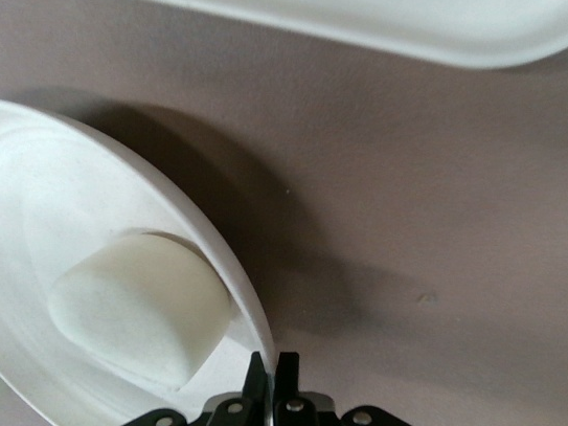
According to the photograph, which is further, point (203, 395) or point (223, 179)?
point (203, 395)

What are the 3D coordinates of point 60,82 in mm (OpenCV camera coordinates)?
(-94, -55, 174)

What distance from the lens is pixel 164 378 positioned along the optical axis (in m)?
0.153

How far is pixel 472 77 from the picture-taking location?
112mm

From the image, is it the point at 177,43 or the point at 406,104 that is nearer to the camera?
the point at 406,104

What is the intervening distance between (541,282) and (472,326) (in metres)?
0.030

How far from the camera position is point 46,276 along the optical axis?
0.705 ft

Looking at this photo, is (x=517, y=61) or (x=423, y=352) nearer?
(x=517, y=61)

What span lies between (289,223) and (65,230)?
11.1 centimetres

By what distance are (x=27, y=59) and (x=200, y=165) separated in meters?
0.089

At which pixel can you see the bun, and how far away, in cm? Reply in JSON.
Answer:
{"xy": [137, 310], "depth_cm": 14.5}

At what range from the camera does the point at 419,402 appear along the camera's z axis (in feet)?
0.559

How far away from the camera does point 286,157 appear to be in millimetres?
146

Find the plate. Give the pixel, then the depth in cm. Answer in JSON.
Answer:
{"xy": [28, 194], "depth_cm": 18.9}

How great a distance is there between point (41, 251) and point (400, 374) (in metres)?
0.183

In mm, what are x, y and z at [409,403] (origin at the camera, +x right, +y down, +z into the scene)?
(55, 84, 173)

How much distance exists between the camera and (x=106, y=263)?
15.2 centimetres

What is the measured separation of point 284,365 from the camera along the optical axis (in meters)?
0.144

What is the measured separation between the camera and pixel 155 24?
0.145m
